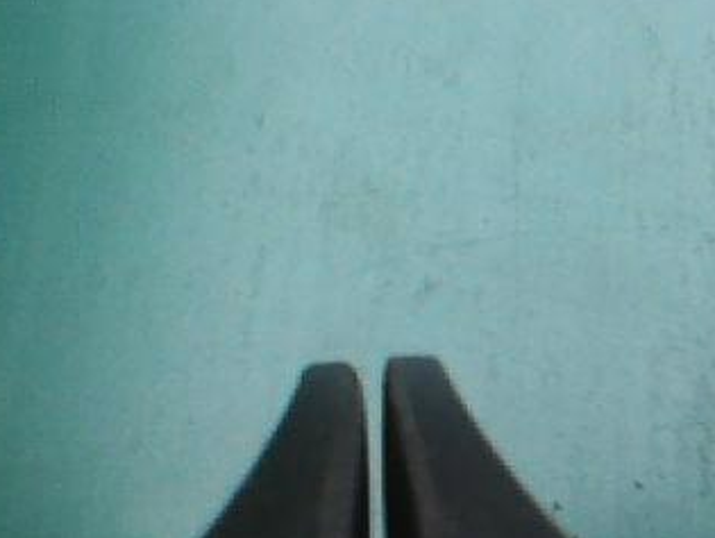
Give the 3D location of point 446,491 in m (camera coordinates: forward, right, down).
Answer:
(0.091, 0.007, 0.017)

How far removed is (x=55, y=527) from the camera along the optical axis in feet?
0.994

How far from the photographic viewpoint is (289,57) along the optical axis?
14.10 inches

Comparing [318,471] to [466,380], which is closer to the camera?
[318,471]

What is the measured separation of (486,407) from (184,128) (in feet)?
0.414

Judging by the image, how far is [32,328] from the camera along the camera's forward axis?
0.313 m

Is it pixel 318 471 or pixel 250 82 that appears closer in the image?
pixel 318 471

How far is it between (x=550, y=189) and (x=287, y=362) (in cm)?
11.2

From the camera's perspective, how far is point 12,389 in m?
0.309

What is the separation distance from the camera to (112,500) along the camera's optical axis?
0.307 m

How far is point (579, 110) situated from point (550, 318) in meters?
0.077

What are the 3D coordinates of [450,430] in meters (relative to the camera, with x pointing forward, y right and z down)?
(0.102, 0.008, 0.014)

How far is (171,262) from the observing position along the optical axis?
0.327 meters

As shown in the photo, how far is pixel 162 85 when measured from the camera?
34.2 cm

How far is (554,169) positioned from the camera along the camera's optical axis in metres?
0.380

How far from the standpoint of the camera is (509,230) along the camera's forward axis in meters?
0.369

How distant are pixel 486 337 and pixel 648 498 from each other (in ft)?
0.230

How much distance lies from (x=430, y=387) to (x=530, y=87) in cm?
29.0

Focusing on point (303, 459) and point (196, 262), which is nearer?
point (303, 459)

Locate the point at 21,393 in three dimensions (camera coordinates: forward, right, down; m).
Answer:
(0.309, -0.090, 0.033)
